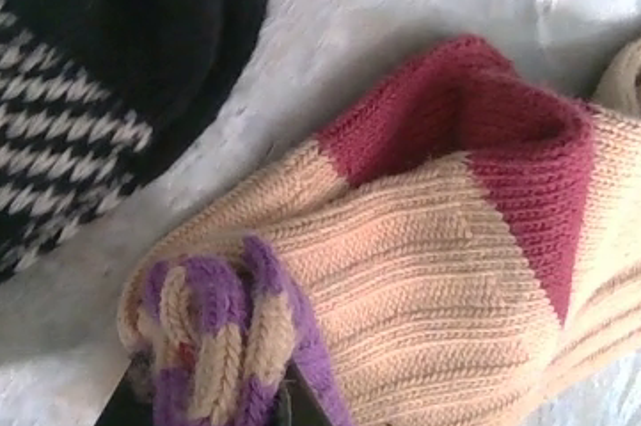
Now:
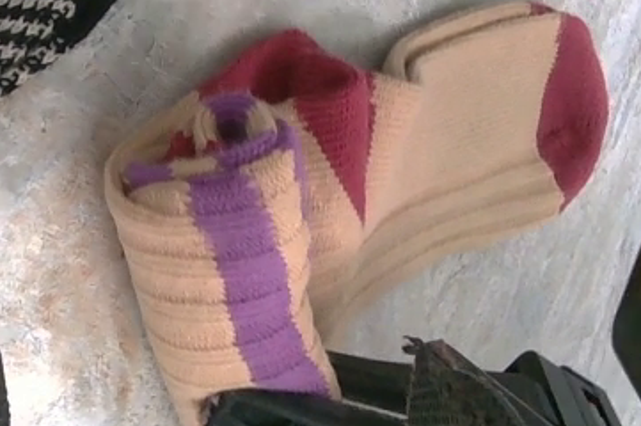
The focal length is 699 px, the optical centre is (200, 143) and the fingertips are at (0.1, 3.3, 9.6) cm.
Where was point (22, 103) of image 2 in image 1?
[76, 244]
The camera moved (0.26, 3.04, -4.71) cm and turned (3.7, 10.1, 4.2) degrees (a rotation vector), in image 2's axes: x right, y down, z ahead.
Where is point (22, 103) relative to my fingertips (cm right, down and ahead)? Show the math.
Same point in image 1: (76, 244)
Lens distortion: small
Corrected for the turn = (76, 244) rotated by (-3.7, -10.1, -4.2) degrees = (-49, 311)
Shift in y = 311 - 103 = 208 px
Pixels from centre = 311 - 143 = 168 px
Depth = (focal length * move down - pixels from centre * move ahead) / shift = (699 * 3.04 - 168 * (-4.71)) / 208 = (2124.96 - (-791.28)) / 208 = 2916.24 / 208 = 14.0 cm
Right of the camera = (x - centre x) * depth / focal length = (22 - 200) * 14.0 / 699 = -3.6 cm
Down from the camera = (y - centre y) * depth / focal length = (103 - 143) * 14.0 / 699 = -0.8 cm
Offset = (right, down, depth) - fingertips = (-3.6, -0.8, 14.0) - (0.1, 3.3, 9.6) = (-3.7, -4.1, 4.4) cm
Between the fingers? no
